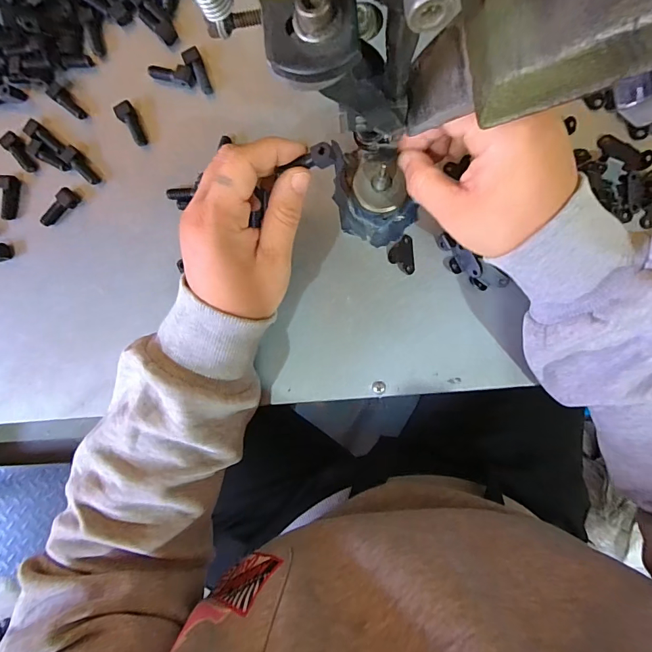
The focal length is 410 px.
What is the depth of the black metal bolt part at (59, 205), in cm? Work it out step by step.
Endpoints: (74, 191), (42, 225)
Real size ≈ 3.8 cm
Size in the image = √((74 − 42)² + (225 − 191)²) = 47 px
Distance = focal length × real size ÷ size in the image = 410 × 3.8 ÷ 47 = 33.1 cm
